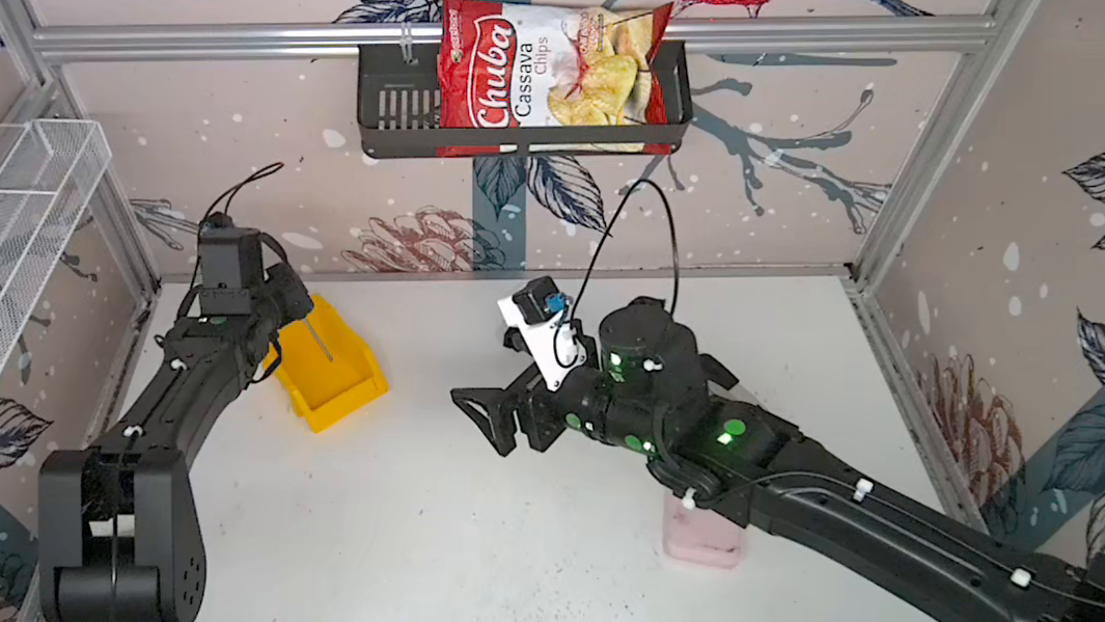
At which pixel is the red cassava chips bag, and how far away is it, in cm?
(543, 64), 88.7 cm
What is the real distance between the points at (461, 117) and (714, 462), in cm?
54.4
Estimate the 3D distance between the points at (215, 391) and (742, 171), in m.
0.858
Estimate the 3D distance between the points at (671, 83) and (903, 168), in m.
0.431
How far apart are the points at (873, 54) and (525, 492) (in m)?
0.739
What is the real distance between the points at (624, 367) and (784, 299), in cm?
76.0
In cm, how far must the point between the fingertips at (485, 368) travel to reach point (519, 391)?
9.7
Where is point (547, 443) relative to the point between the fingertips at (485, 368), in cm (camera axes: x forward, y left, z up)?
-6.9, -5.4, -6.5
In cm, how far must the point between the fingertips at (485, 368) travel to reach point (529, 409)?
11.1
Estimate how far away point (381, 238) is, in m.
1.227
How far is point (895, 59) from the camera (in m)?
0.996
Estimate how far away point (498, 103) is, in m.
0.898
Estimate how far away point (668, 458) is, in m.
0.564
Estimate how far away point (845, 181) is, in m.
1.154
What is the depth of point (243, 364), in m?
0.688
